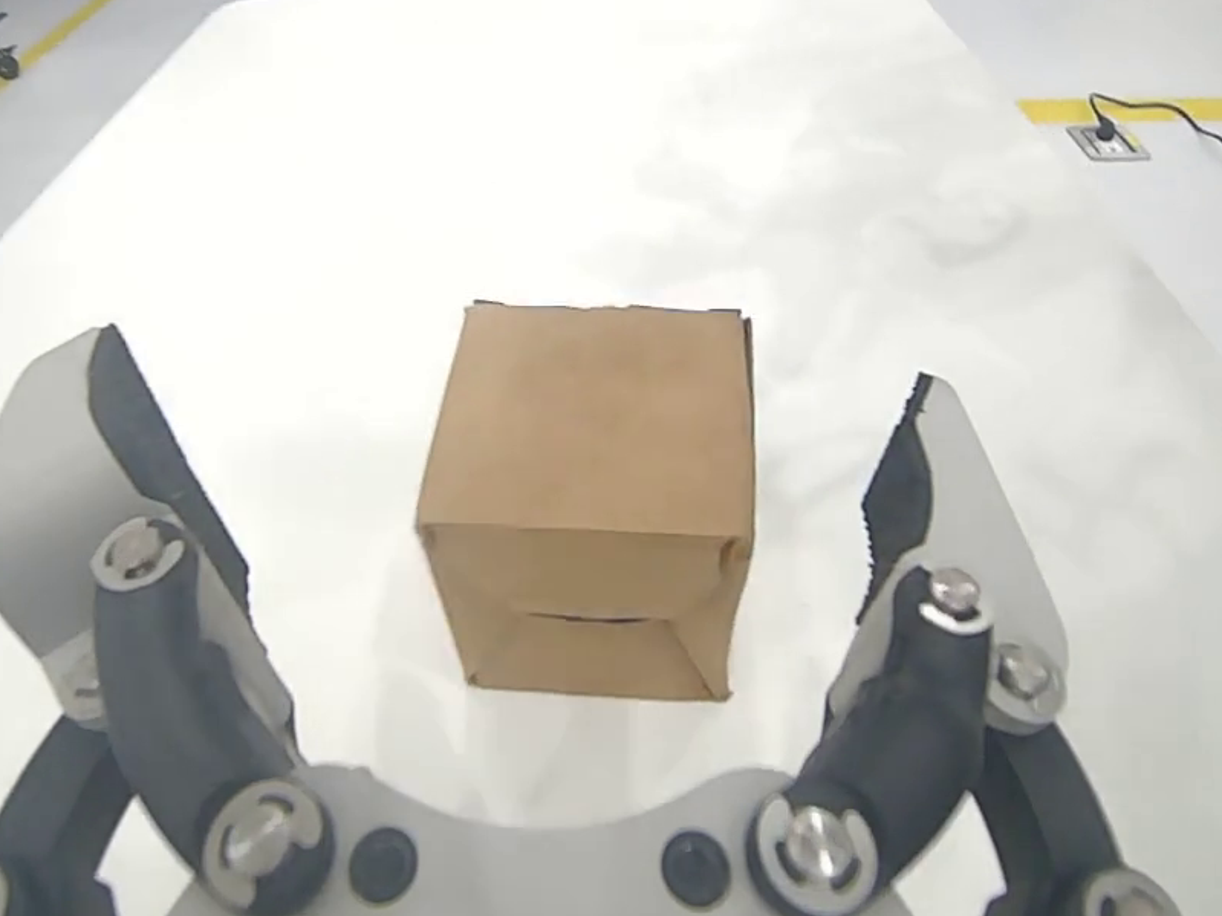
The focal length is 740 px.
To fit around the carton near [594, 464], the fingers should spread 3 inches.
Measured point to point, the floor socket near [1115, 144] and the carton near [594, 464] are 70 inches apart.
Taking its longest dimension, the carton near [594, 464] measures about 4 inches.
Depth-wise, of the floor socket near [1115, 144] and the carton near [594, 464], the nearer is the carton.
